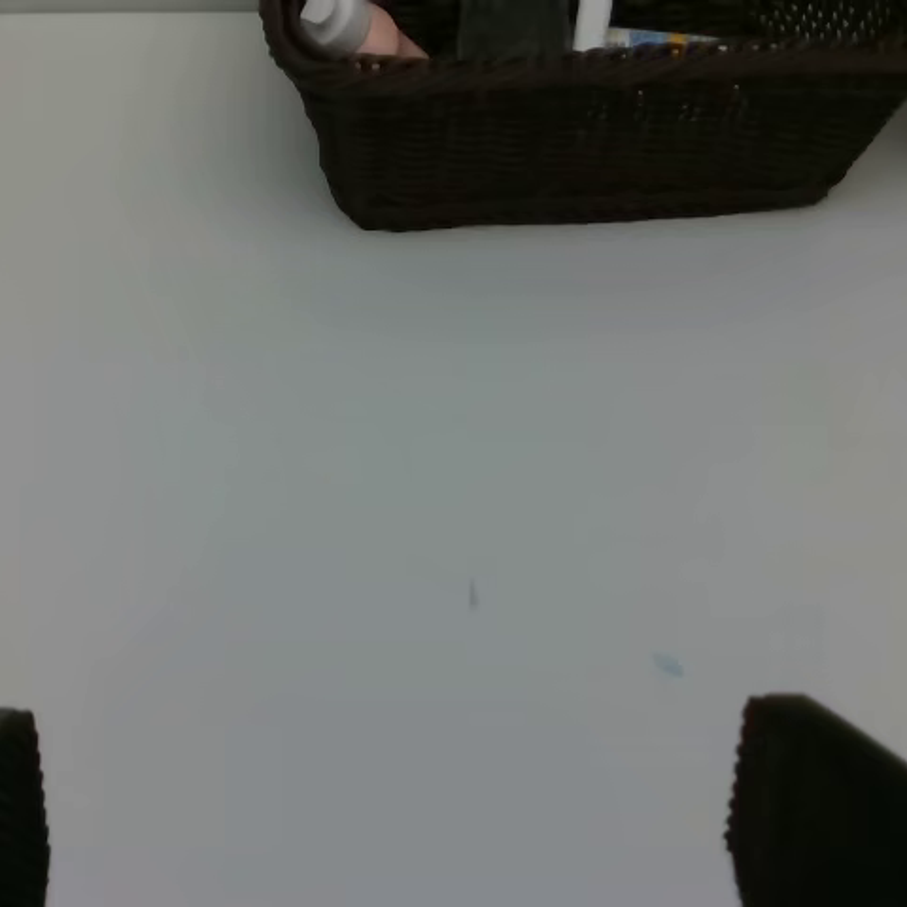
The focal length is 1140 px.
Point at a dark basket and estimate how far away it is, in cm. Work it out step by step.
Position in the image: (751, 121)
Endpoints: (308, 115), (890, 115)
Size in pixels = 890 − 308 = 582 px
True size ≈ 22.9 cm
Depth = focal length × true size / size in pixels = 1140 × 22.9 / 582 = 44.9 cm
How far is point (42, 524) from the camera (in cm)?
44.2
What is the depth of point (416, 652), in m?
0.41
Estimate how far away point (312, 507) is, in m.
0.45
